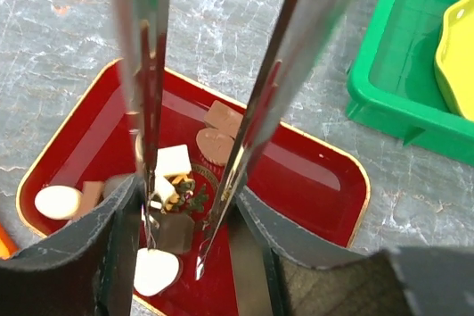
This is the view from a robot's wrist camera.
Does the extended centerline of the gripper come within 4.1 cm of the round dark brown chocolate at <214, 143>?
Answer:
No
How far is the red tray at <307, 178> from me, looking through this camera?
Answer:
27.7 cm
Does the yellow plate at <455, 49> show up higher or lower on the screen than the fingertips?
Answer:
Higher
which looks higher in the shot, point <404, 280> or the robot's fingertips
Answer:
The robot's fingertips
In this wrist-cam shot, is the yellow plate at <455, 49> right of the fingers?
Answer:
Yes
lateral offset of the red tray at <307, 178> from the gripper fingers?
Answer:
Right by 9.8 cm
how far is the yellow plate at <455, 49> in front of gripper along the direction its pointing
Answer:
16.7 cm
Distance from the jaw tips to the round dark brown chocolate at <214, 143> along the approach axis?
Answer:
9.3 cm
